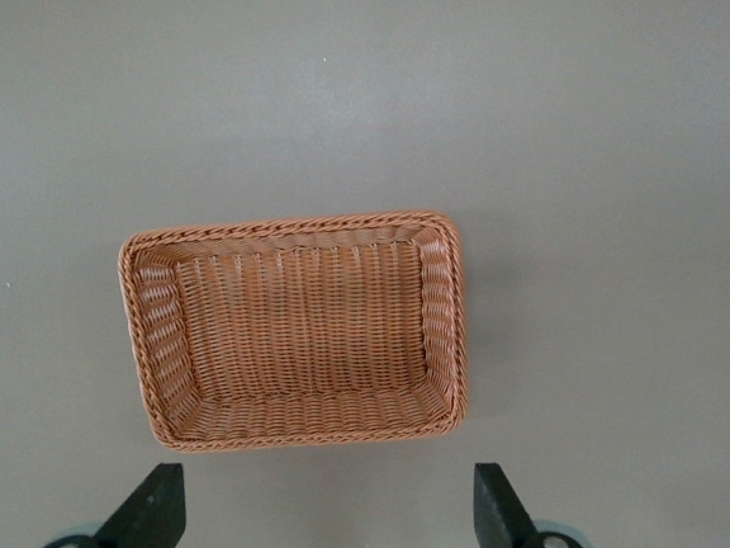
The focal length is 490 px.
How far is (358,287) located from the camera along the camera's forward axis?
1.811 ft

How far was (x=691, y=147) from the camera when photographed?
0.53 meters

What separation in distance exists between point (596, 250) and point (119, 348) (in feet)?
1.83

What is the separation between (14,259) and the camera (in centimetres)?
54.7

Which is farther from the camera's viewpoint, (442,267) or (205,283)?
(205,283)

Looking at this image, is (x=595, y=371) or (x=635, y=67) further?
(x=595, y=371)

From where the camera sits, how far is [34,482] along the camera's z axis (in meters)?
0.60

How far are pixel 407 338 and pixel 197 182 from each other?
290 millimetres

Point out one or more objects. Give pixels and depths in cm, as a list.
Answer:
- brown basket (293, 226): 48.7 cm

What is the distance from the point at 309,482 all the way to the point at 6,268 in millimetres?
432

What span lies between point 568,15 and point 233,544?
0.73m

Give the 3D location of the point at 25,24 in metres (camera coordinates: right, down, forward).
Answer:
(-0.346, -0.254, 0.503)

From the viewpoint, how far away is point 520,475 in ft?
1.98

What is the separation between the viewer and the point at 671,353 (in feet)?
1.89

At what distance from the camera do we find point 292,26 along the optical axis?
1.660 feet

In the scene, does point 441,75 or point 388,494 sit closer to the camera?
point 441,75

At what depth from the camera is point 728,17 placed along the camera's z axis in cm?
50.9

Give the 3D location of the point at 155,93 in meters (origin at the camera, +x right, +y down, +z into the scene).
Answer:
(-0.220, -0.190, 0.517)
